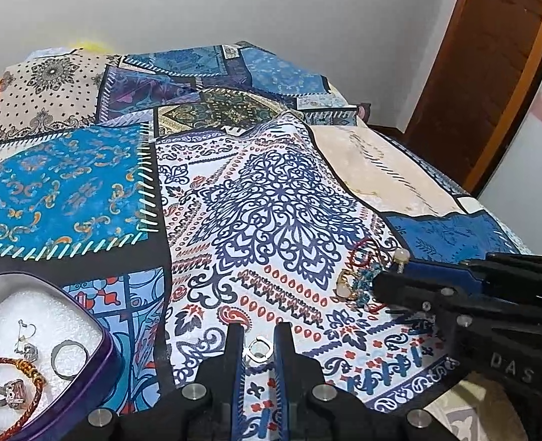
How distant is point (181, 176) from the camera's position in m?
0.274

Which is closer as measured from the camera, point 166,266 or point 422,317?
point 422,317

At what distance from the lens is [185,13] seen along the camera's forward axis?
112.7 cm

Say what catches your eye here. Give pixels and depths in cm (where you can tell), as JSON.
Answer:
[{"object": "wooden door", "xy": [495, 34]}, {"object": "earring", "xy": [26, 334], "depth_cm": 11.9}, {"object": "patterned cloth", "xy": [280, 214], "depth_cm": 19.4}, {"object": "heart-shaped purple tin", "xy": [106, 340], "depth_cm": 12.1}, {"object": "small silver ring", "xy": [259, 350]}]

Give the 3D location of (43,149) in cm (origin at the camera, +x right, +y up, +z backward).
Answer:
(-25.4, 8.9, -27.2)

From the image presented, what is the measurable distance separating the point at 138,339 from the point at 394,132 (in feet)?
7.901

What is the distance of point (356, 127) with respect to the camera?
0.441m

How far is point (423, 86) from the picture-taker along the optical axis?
187.2 cm

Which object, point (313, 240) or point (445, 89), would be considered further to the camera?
point (445, 89)

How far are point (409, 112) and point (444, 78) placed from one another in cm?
42.3

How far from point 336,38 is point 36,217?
174.8cm

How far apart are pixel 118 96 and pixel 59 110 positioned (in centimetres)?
13.0

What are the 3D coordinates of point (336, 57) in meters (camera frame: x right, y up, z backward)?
(0.383, 0.961, -1.595)

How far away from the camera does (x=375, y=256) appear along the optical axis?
0.626 feet

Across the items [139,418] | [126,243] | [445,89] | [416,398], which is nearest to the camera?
[139,418]

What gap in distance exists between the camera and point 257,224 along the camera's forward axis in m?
0.184

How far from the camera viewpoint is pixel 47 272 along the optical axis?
17.4cm

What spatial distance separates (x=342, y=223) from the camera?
0.685ft
